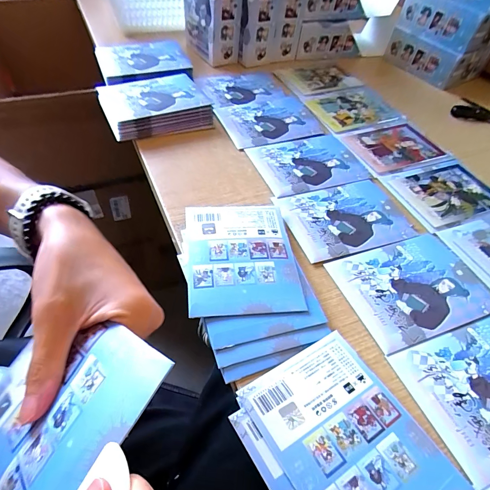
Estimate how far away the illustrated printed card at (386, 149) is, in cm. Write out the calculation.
Edge pixels: (338, 137), (448, 158)
Real span ≈ 16.3 cm
Span in pixels = √((448 - 338)² + (158 - 137)²) = 112 px
Focal length ≈ 310 px
Depth = focal length × real span / span in pixels = 310 × 16.3 / 112 = 45.1 cm
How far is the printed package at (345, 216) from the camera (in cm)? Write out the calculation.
Edge pixels: (274, 199), (416, 233)
Real span ≈ 17.3 cm
Span in pixels = √((416 - 274)² + (233 - 199)²) = 146 px
Depth = focal length × real span / span in pixels = 310 × 17.3 / 146 = 36.7 cm
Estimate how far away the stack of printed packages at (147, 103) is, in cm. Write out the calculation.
Edge pixels: (104, 115), (207, 99)
Real span ≈ 15.6 cm
Span in pixels = √((207 - 104)² + (115 - 99)²) = 104 px
Depth = focal length × real span / span in pixels = 310 × 15.6 / 104 = 46.5 cm
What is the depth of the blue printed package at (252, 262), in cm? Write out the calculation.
Edge pixels: (183, 269), (297, 269)
Real span ≈ 11.8 cm
Span in pixels = 297 - 183 = 114 px
Depth = focal length × real span / span in pixels = 310 × 11.8 / 114 = 32.1 cm
